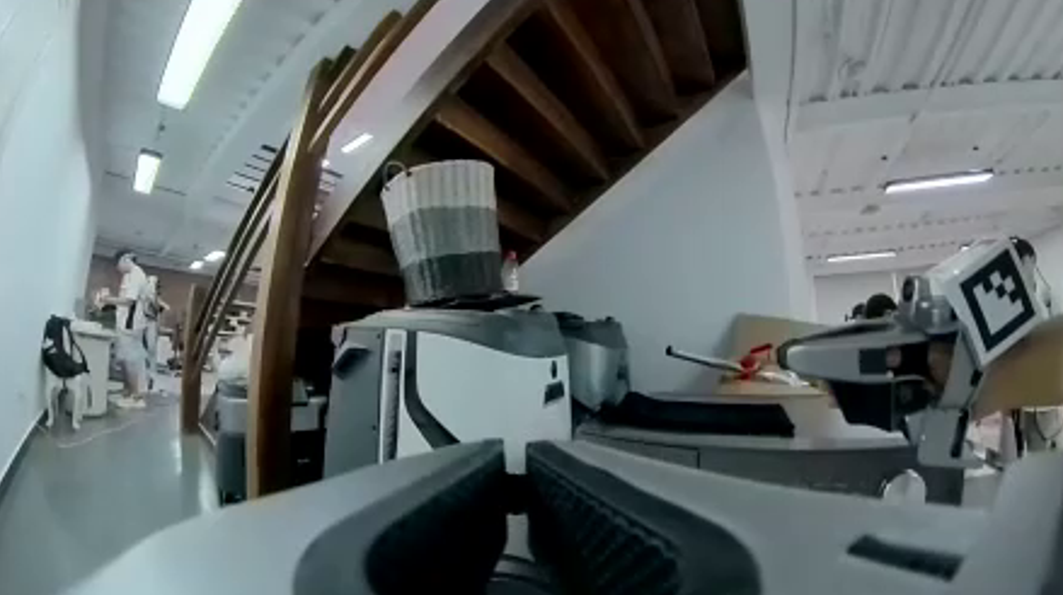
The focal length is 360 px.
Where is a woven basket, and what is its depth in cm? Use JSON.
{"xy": [439, 206], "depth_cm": 106.7}
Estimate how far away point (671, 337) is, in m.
1.865
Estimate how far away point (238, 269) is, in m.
1.939
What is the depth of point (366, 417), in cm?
92.1
